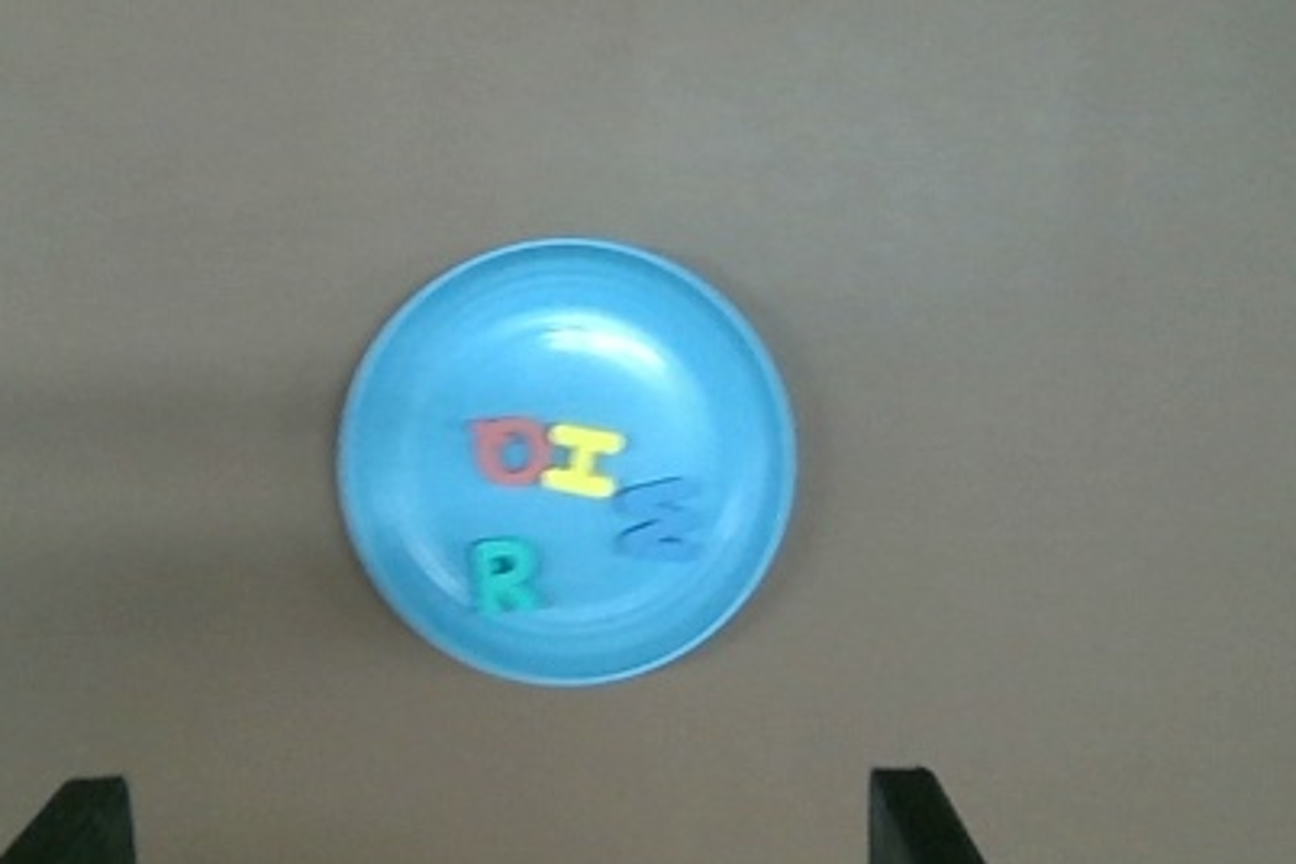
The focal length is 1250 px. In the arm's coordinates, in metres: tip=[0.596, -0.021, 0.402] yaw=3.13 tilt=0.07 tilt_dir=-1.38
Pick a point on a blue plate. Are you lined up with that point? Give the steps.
Blue plate: pixel (569, 433)
Going straight down, the gripper lands at: (567, 426)
Gap right in the image: about 0.001 m
Gap up in the image: about -0.003 m
Image right, in the arm's axes = (cos(yaw), sin(yaw)) = (cos(3.13), sin(3.13)) = (-1.000, 0.012)
Image up, in the arm's axes = (-sin(yaw), cos(yaw)) = (-0.012, -1.000)
Move = gap right * image right + gap up * image up = 0.001 * (-1.000, 0.012) + (-0.003) * (-0.012, -1.000) = (-0.001, 0.003) m
Target = tip + move = (0.596, -0.021) + (-0.001, 0.003) = (0.595, -0.018) m
Distance to move = sqrt((-0.001)^2 + 0.003^2) = 0.003 m
Lined up (within 0.02 m)? 0.003 < 0.02, so yes
